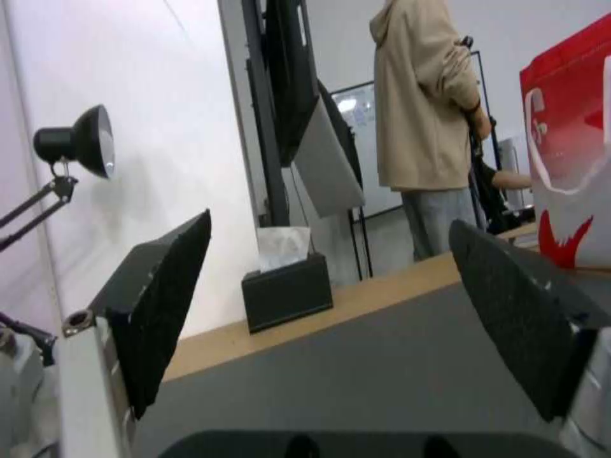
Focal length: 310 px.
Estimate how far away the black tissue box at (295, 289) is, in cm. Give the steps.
Real size ≈ 19.4 cm
Edges: (245, 305), (329, 280)
Apparent size = sqrt((329 - 245)^2 + (305 - 280)^2) = 88 px
Distance = focal length * real size / apparent size = 310 * 19.4 / 88 = 68.3 cm
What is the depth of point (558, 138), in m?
0.475
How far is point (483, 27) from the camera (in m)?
3.237
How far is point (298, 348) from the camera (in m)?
0.541
